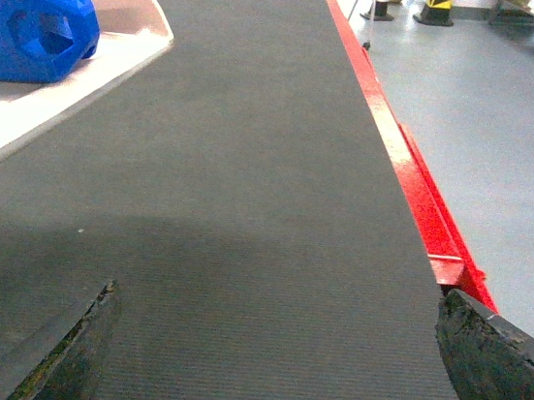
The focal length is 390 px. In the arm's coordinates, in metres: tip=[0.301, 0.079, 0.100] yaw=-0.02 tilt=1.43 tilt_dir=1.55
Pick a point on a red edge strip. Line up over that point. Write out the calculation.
Red edge strip: pixel (455, 270)
Spot straight below the gripper: below the image
Error right in the image ≈ 0.162 m
Error up in the image ≈ 0.155 m
Image right, in the arm's axes = (cos(yaw), sin(yaw)) = (cos(-0.02), sin(-0.02)) = (1.000, -0.020)
Image up, in the arm's axes = (-sin(yaw), cos(yaw)) = (0.020, 1.000)
Move = error right × image right + error up × image up = 0.162 × (1.000, -0.020) + 0.155 × (0.020, 1.000) = (0.165, 0.152) m
Goal = tip + move = (0.301, 0.079) + (0.165, 0.152) = (0.466, 0.231) m
Length of the move = √(0.165² + 0.152²) = 0.224 m
Lined up before moving (within 0.02 m)? 0.224 ≥ 0.02, so no
